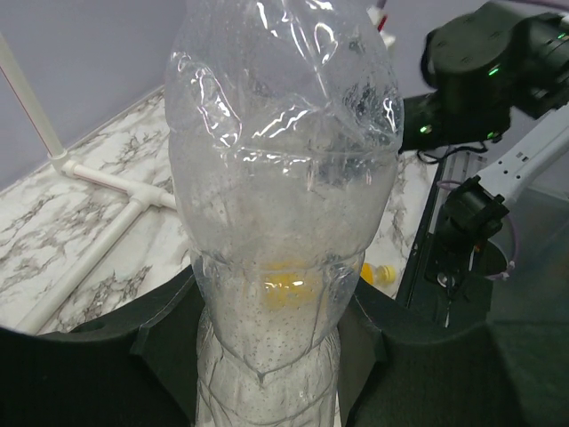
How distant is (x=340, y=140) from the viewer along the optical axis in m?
0.077

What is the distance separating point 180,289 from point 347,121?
6.7 cm

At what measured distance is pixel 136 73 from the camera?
83.1 centimetres

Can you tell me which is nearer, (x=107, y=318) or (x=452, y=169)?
(x=107, y=318)

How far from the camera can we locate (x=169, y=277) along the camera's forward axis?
0.556 meters

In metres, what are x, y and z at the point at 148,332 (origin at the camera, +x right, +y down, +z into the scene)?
(-0.029, 0.023, 0.071)

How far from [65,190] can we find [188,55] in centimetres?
69.3

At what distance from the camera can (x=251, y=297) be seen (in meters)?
0.086

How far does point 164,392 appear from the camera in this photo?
0.079 m

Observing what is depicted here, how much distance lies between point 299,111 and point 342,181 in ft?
0.059

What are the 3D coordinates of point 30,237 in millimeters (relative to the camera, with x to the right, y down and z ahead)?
(-432, 32, 579)

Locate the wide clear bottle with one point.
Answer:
[284,179]

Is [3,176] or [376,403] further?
[3,176]

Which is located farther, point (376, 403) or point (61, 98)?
point (61, 98)

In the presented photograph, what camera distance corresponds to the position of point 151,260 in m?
0.574

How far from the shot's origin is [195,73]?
0.262 ft

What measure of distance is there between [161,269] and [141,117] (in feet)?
1.407

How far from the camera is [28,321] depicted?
0.466 meters
